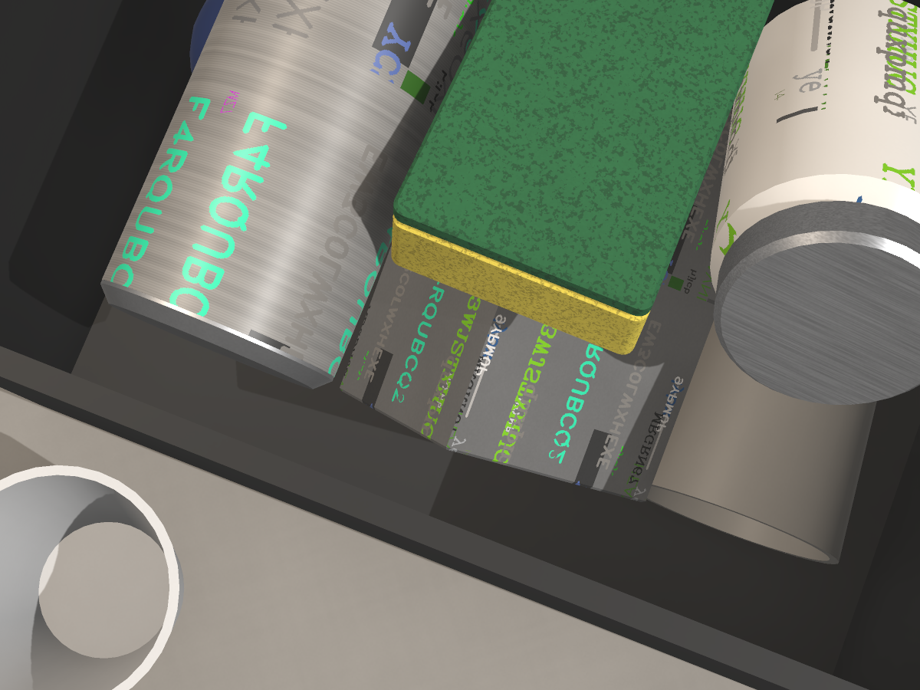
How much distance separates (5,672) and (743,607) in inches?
9.75

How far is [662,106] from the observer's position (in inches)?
15.16

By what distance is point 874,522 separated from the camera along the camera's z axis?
0.541 m

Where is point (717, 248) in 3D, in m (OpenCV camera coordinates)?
(0.067, -0.025, 0.398)

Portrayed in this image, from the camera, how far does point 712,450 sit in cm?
47.5

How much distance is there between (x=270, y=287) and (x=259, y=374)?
17.3cm

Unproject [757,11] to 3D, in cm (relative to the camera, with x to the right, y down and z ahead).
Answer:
(7.7, -8.7, 39.8)

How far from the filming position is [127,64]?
48.0cm

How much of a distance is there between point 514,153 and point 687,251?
0.107 meters

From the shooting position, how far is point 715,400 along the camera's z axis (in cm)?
48.2

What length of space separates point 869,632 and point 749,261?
0.618 feet

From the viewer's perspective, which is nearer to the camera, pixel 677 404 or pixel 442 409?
pixel 442 409

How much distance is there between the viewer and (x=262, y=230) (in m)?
0.377

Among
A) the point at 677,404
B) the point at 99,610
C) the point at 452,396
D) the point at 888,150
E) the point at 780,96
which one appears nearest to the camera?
the point at 888,150

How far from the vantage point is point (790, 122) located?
0.396 m

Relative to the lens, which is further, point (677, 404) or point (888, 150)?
point (677, 404)

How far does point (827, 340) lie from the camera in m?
0.387
